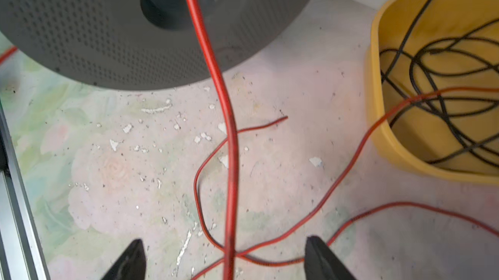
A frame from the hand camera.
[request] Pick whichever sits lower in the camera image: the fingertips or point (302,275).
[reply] Point (302,275).
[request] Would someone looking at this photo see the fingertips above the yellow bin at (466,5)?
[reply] No.
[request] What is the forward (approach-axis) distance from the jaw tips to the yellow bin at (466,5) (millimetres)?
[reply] 193 mm.
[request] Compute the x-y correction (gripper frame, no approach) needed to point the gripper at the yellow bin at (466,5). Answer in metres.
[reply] Right by 0.234 m; up by 0.057 m.
